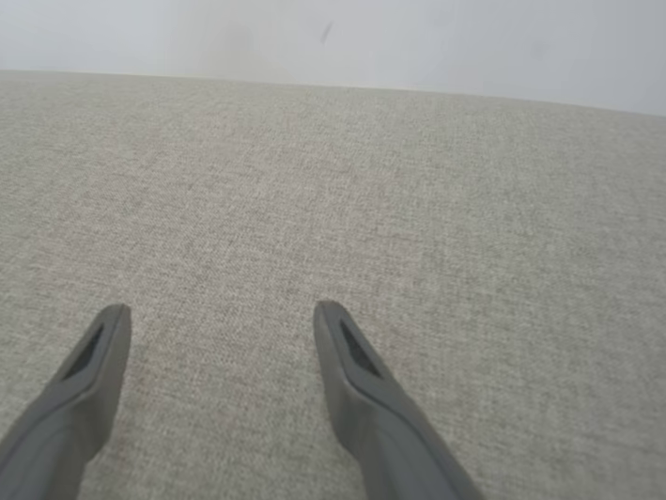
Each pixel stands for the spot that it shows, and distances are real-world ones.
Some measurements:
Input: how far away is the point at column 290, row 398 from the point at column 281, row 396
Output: 2 mm
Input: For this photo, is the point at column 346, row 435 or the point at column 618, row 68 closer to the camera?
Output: the point at column 346, row 435
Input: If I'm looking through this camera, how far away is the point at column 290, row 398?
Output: 104 mm
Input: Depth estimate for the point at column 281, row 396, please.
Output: 104 mm
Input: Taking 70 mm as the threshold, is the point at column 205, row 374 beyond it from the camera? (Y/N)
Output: Y
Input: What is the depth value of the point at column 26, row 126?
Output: 224 mm
